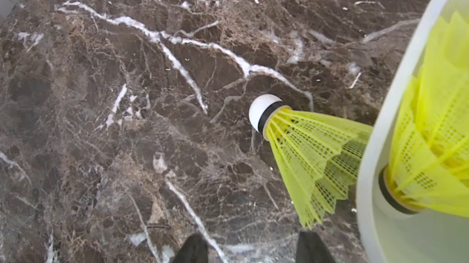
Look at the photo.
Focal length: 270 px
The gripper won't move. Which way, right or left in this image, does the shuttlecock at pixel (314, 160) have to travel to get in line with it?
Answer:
left
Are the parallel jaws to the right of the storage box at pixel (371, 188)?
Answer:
no
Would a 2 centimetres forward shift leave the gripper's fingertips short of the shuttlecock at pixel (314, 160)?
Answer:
yes
